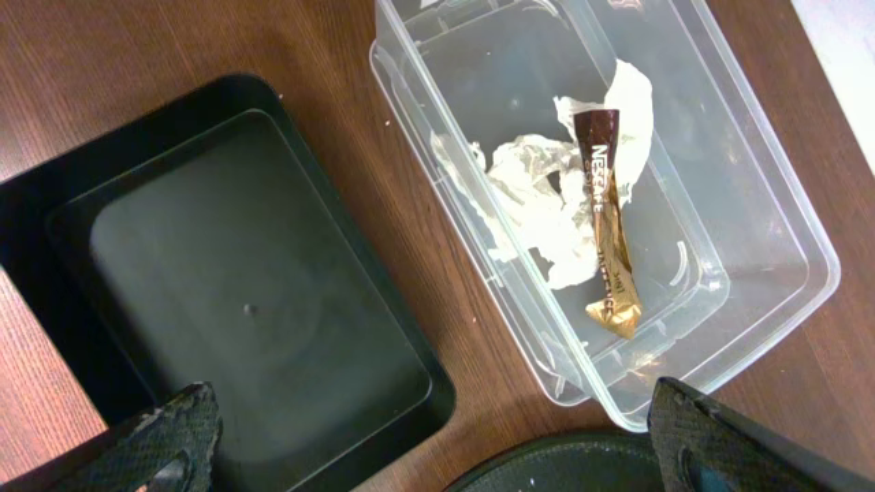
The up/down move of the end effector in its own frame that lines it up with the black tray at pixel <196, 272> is 8 centimetres down.
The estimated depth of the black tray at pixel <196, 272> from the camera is 31 centimetres.
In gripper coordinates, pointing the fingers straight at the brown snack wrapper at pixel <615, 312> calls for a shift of 14 centimetres right and 12 centimetres down.
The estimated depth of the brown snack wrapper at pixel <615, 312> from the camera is 34 centimetres.
